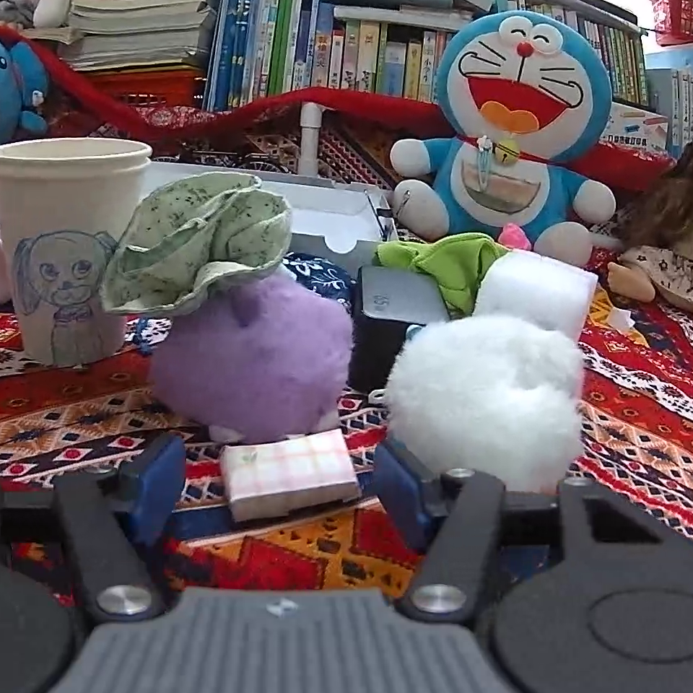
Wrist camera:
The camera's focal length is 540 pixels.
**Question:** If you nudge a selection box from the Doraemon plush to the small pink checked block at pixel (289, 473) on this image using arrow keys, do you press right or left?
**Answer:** left

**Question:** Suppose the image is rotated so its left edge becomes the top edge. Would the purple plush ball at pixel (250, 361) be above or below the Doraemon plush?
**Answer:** above

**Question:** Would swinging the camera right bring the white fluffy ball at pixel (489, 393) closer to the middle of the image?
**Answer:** yes

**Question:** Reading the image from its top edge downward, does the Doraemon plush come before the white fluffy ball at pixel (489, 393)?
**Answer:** yes

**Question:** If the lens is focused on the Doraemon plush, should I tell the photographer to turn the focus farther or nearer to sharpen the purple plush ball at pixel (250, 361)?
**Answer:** nearer

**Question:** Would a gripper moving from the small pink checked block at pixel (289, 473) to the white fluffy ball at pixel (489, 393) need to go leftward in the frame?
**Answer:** no

